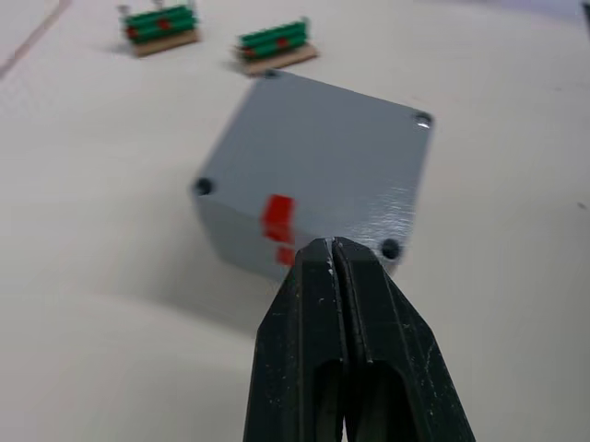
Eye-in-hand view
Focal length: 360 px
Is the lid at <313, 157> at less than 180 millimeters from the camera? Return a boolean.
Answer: true
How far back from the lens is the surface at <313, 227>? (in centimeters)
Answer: I'd estimate 10.2 centimeters.
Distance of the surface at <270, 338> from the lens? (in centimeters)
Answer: The surface at <270, 338> sits about 6.1 centimeters away.
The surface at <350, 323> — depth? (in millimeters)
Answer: Somewhere near 63 millimeters.
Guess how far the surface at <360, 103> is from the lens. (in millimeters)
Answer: About 131 millimeters from the camera.
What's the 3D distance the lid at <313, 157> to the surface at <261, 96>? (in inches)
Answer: It comes to 1.3 inches.
